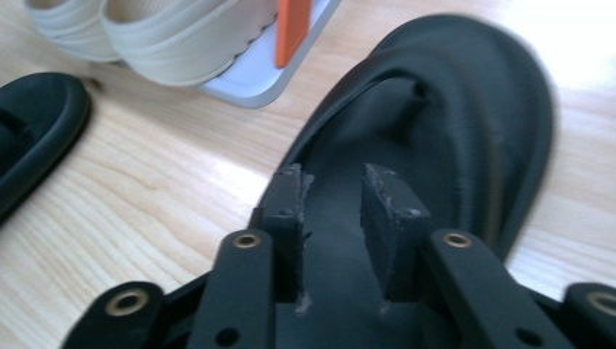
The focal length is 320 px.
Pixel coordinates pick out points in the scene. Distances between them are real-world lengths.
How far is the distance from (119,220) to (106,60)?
0.14 meters

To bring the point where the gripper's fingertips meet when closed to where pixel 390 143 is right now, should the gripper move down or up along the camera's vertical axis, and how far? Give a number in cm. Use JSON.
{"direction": "up", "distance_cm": 2.4}

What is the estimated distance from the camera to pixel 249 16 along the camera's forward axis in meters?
0.22

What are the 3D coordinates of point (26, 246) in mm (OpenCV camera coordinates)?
(-195, 50, 218)

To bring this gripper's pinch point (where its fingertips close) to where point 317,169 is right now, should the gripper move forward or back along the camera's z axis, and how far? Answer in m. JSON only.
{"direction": "forward", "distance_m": 0.067}

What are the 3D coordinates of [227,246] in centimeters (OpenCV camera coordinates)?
(-1.7, 1.6, 6.8)

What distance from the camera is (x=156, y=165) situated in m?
0.22

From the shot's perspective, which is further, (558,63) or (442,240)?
(558,63)

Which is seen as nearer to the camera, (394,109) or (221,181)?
(394,109)

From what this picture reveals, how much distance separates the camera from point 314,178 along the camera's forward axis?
179 mm

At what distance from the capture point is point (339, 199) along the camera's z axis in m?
0.17

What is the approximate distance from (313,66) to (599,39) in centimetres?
17.5

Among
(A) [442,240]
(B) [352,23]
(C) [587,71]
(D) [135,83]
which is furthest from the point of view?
(D) [135,83]

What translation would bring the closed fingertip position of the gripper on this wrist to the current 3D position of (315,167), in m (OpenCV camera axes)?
(-0.004, -0.010, 0.067)

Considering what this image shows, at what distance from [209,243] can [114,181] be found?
0.312ft

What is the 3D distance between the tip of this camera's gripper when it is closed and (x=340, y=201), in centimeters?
6.2

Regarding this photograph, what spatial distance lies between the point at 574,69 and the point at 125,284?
243 millimetres

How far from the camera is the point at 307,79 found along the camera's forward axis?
0.23 meters

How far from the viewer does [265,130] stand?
0.704 feet

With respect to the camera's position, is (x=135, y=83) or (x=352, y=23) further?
(x=135, y=83)

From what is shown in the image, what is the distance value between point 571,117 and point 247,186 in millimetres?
190

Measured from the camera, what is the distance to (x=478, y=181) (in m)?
0.12

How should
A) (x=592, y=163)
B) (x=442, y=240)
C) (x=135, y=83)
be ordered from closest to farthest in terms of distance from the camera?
(x=442, y=240)
(x=592, y=163)
(x=135, y=83)

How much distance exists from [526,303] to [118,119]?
28.0cm

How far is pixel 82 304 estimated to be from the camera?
19.0 cm

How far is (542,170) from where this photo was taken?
0.16 meters

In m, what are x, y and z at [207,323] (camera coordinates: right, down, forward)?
(-0.016, 0.023, 0.049)
